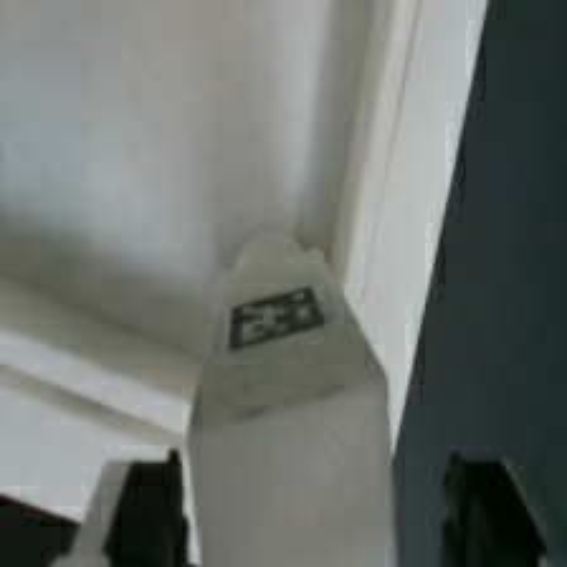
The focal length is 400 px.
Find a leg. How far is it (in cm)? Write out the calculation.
Pixel: (284, 393)
Edge pixels: (196, 397), (386, 397)
Span in pixels = 386 − 196 = 190 px
Actual span ≈ 3.0 cm
Depth = focal length × actual span / span in pixels = 400 × 3.0 / 190 = 6.3 cm
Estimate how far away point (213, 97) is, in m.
0.140
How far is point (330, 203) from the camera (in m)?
0.147
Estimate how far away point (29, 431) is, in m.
0.122
